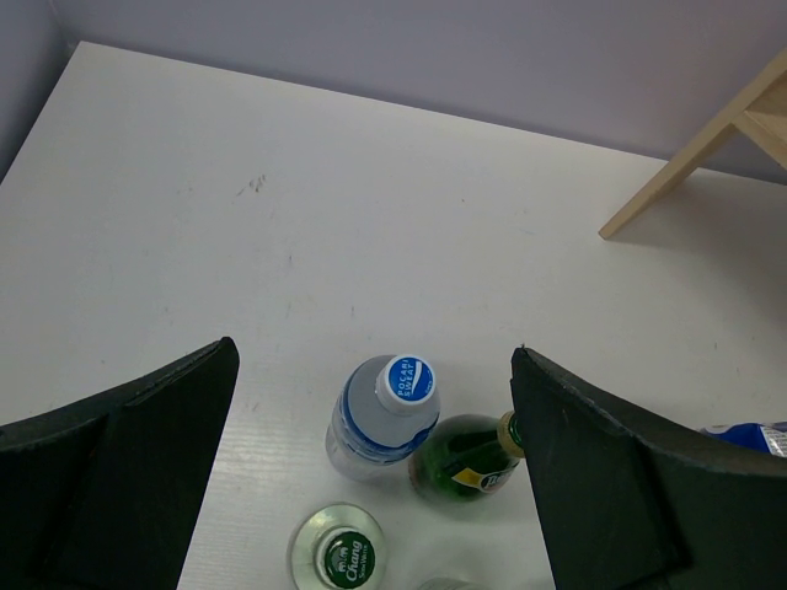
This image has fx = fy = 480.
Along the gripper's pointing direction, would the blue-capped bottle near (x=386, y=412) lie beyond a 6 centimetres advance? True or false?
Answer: false
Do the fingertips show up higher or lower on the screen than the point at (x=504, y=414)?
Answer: The fingertips are higher in the shot.
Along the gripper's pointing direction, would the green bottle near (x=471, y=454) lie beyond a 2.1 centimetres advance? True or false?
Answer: true
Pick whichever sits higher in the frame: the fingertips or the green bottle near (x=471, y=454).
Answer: In the frame, the fingertips appear higher than the green bottle near (x=471, y=454).
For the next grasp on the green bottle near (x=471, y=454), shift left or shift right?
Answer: Right, as far as I can tell.
